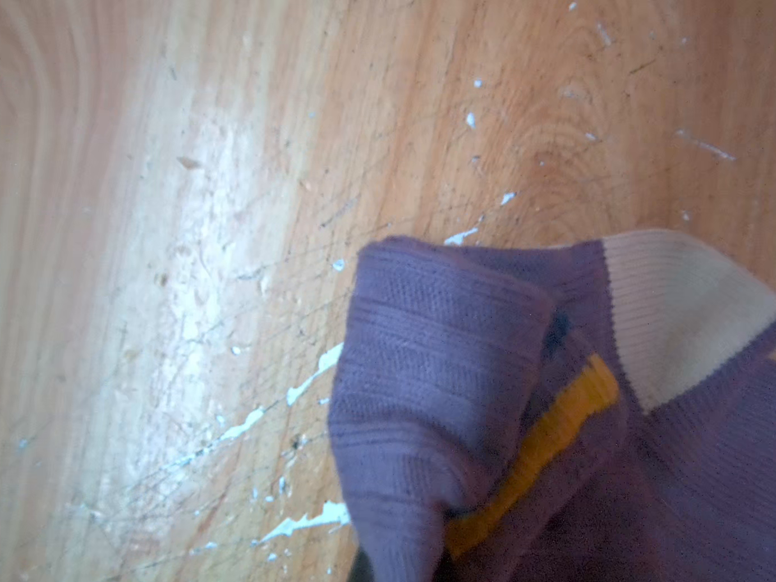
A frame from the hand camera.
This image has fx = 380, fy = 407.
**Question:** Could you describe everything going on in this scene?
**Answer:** A purple knitted sock with a cream heel and a mustard-yellow stripe lies folded over itself on a wood-grain surface. The surface is scratched and chipped, with pale patches showing through, and bright light reflects off its left side.

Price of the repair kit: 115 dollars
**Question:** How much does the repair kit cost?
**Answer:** The repair kit costs 115 dollars.

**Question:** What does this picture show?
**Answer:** It shows a purple sock with a cream patch and a yellow stripe lying on a worn, wood-grain surface.

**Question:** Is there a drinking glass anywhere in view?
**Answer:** No, there is no drinking glass in view.

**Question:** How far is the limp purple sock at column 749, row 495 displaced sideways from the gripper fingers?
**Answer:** 11.3 cm to the right, roughly.

